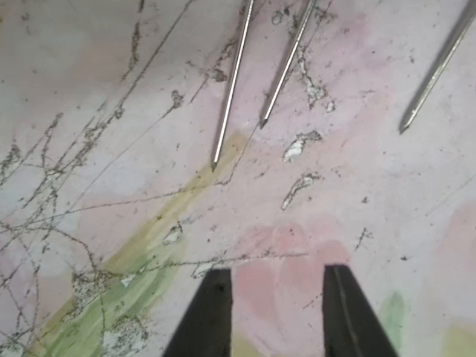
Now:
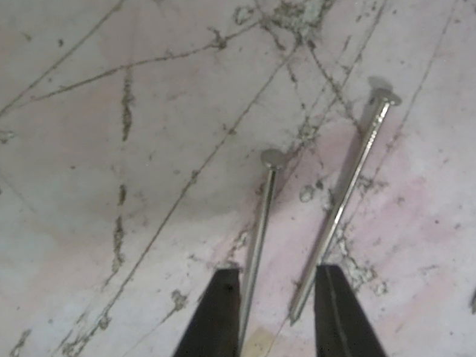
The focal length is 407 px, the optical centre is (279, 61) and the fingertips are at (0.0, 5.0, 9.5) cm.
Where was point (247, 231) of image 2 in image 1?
[232, 44]
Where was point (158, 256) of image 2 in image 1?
[163, 59]
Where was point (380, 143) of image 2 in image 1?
out of view
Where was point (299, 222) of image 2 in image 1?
[270, 42]
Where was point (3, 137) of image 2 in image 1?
out of view
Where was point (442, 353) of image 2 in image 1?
[377, 170]
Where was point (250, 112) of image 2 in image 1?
out of view
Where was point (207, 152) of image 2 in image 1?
out of view
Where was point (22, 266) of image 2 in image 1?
[62, 56]
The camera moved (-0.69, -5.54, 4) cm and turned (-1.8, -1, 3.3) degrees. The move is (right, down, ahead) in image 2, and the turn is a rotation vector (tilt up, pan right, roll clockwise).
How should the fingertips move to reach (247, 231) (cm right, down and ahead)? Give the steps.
Match in image 1: (232, 44)
Lens distortion: small
Without the rotation = (232, 44) rotated by (1.8, 1, -3.3) degrees = (238, 34)
Shift in y = 34 - 231 = -197 px
Pixels from centre = 34 - 61 = -27 px
Depth = (focal length · move down - pixels from centre · move ahead) / shift = (407 · (-5.54) - (-27) · 4) / (-197) = (-2254.78 - (-108)) / (-197) = -2146.78 / (-197) = 10.9 cm
Right of the camera ≈ -0.9 cm
Down from the camera ≈ 4.2 cm
From the fingertips = (right, down, depth) - fingertips = (-0.9, 4.2, 10.9) - (0.0, 5.0, 9.5) = (-0.9, -0.8, 1.4) cm
Between the fingers? no
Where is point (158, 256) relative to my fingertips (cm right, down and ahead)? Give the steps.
Match in image 1: (163, 59)
Lens distortion: small
Without the rotation = (163, 59) rotated by (1.8, 1, -3.3) degrees = (170, 53)
Shift in y = 53 - 256 = -203 px
Pixels from centre = 53 - 61 = -8 px
Depth = (focal length · move down - pixels from centre · move ahead) / shift = (407 · (-5.54) - (-8) · 4) / (-203) = (-2254.78 - (-32)) / (-203) = -2222.78 / (-203) = 10.9 cm
Right of the camera ≈ -3.3 cm
Down from the camera ≈ 4.9 cm
From the fingertips = (right, down, depth) - fingertips = (-3.3, 4.9, 10.9) - (0.0, 5.0, 9.5) = (-3.3, -0.1, 1.4) cm
Between the fingers? maybe
